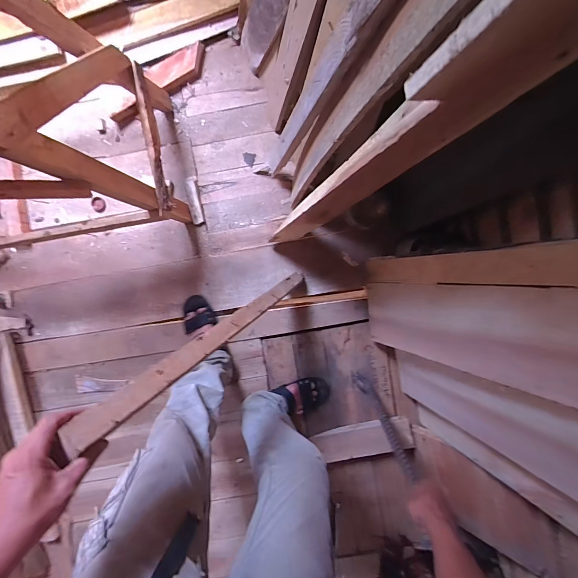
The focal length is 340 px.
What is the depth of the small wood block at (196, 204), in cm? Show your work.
Endpoints: (189, 176), (199, 226)
Real span ~ 15.5 cm
Span in the image = sqrt((199 - 189)**2 + (226 - 176)**2) = 51 px
Distance from the camera = focal length * real span / span in the image = 340 * 15.5 / 51 = 103.3 cm
